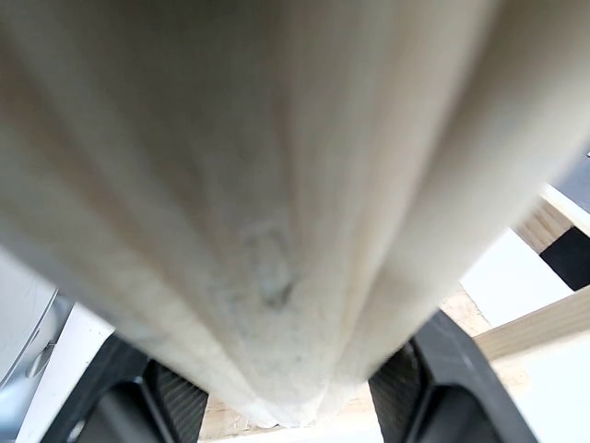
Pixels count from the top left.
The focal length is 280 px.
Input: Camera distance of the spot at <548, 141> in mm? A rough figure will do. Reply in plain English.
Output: The spot at <548, 141> lies at roughly 40 millimeters from the camera.
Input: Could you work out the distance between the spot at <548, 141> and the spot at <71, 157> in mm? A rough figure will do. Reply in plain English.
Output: The distance separating the spot at <548, 141> and the spot at <71, 157> is roughly 67 millimeters.
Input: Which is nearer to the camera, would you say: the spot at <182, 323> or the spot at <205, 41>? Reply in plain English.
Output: Looking at the spot at <182, 323> and the spot at <205, 41>, what sits nearer the lens is the spot at <205, 41>.
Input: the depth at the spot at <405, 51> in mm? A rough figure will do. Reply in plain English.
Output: The distance between the lens and the spot at <405, 51> is 33 millimeters.
